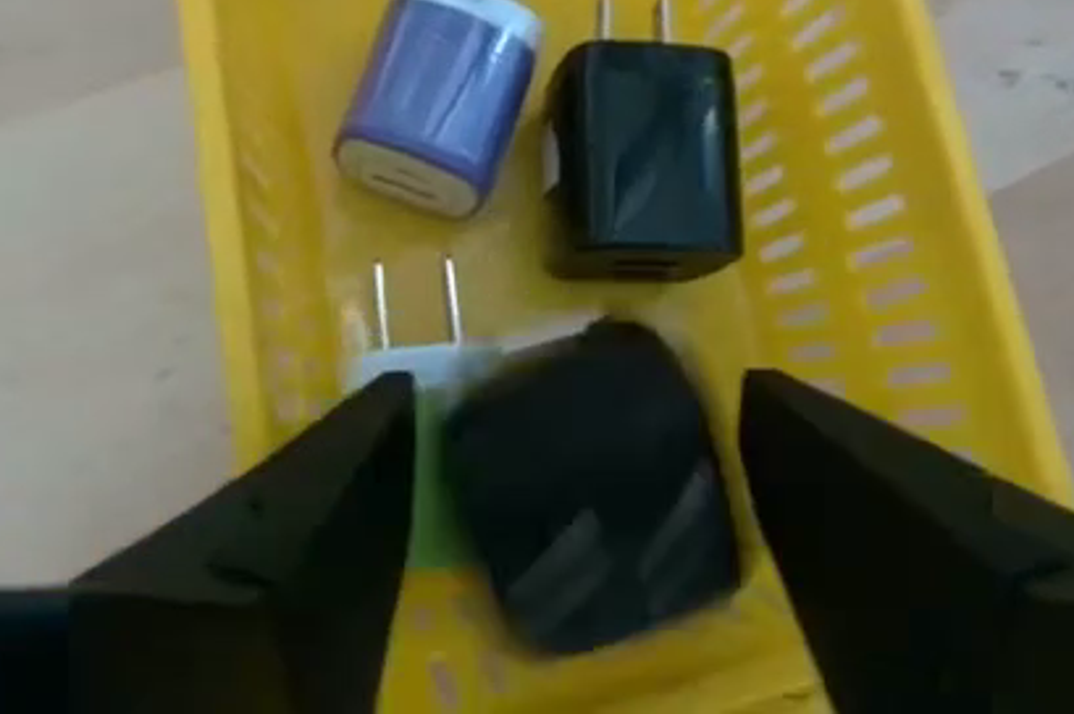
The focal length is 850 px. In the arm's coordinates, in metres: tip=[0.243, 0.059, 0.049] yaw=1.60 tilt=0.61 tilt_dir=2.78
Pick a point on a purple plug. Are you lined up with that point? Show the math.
Purple plug: at (434, 90)
Going straight down, the gripper lands at: (469, 411)
Offset right in the image ≈ -0.012 m
Offset up in the image ≈ 0.054 m
Image right, in the arm's axes = (cos(yaw), sin(yaw)) = (cos(1.60), sin(1.60)) = (-0.029, 1.000)
Image up, in the arm's axes = (-sin(yaw), cos(yaw)) = (-1.000, -0.029)
Move = offset right · image right + offset up · image up = -0.012 · (-0.029, 1.000) + 0.054 · (-1.000, -0.029) = (-0.054, -0.014) m
New position = tip + move = (0.243, 0.059) + (-0.054, -0.014) = (0.189, 0.045) m
Distance to move = √((-0.054)² + (-0.014)²) = 0.056 m
Lined up (within 0.02 m)? 0.056 ≥ 0.02, so no
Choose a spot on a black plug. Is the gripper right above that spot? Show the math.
Black plug: at (647, 164)
Going straight down, the gripper lands at: (469, 411)
Offset right in the image ≈ 0.024 m
Offset up in the image ≈ 0.042 m
Image right, in the arm's axes = (cos(yaw), sin(yaw)) = (cos(1.60), sin(1.60)) = (-0.029, 1.000)
Image up, in the arm's axes = (-sin(yaw), cos(yaw)) = (-1.000, -0.029)
Move = offset right · image right + offset up · image up = 0.024 · (-0.029, 1.000) + 0.042 · (-1.000, -0.029) = (-0.043, 0.023) m
New position = tip + move = (0.243, 0.059) + (-0.043, 0.023) = (0.200, 0.082) m
Distance to move = √((-0.043)² + 0.023²) = 0.049 m
Lined up (within 0.02 m)? 0.049 ≥ 0.02, so no
